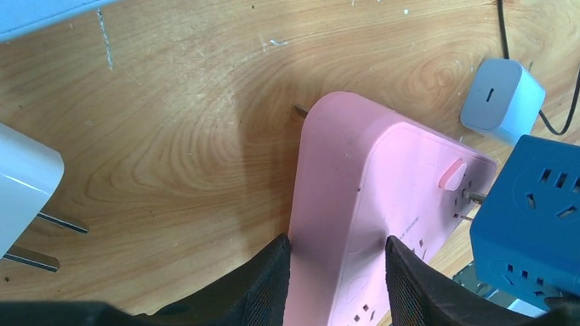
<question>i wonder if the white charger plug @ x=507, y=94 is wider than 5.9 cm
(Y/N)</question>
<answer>N.</answer>
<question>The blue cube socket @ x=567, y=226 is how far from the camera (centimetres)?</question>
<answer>Approx. 14.2 cm.</answer>
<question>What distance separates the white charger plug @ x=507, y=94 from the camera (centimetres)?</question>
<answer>Approx. 20.4 cm.</answer>
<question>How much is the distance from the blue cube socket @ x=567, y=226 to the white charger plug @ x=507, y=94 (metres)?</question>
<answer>Approx. 0.092 m.</answer>
